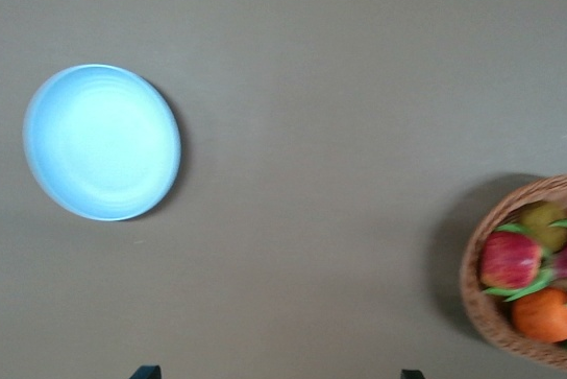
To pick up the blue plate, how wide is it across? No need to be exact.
8 inches
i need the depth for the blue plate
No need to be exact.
21 inches
